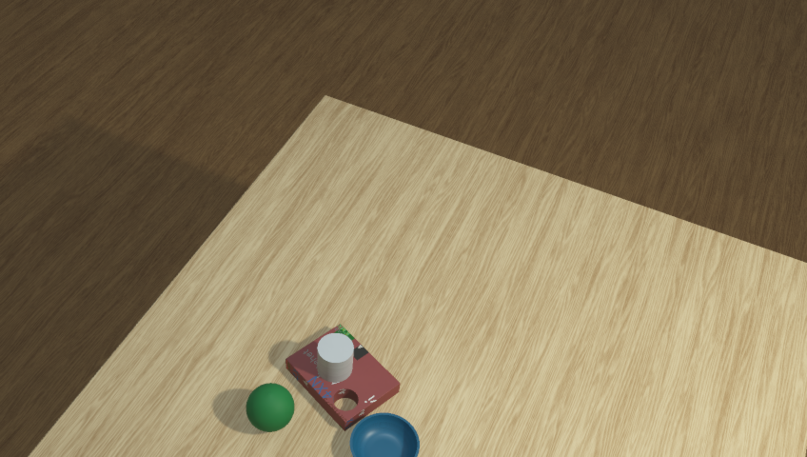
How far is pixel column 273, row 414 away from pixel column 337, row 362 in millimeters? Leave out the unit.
96

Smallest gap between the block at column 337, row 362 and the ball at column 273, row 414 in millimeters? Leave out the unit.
31

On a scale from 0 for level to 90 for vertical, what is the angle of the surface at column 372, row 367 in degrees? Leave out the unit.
0

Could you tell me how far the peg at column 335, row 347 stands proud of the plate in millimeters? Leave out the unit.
42

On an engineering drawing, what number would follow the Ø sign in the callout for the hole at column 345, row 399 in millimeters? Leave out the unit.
31

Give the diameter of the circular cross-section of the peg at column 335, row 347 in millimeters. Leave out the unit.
44

